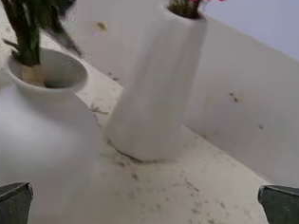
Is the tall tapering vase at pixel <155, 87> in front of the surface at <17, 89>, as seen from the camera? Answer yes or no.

No.

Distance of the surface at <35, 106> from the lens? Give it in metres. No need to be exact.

0.21 metres.

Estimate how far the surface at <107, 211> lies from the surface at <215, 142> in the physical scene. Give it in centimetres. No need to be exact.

19 centimetres.

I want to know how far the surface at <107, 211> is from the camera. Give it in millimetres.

322 millimetres.

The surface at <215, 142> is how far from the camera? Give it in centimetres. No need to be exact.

46 centimetres.

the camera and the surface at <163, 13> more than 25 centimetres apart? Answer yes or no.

Yes.

